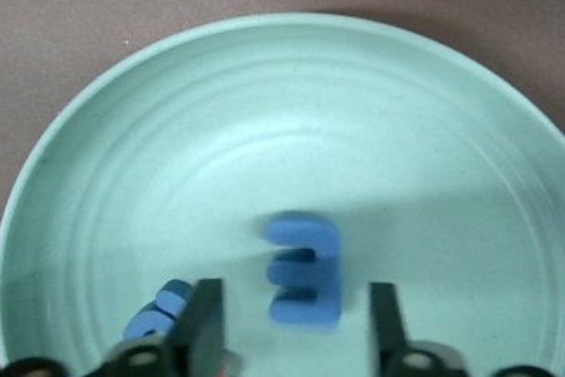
The distance between the camera and the green plate at (248, 119) comes out to 7 inches.
To center the green plate at (248, 119) on the tool axis, the gripper moves 1 inch to the left and 2 inches up.
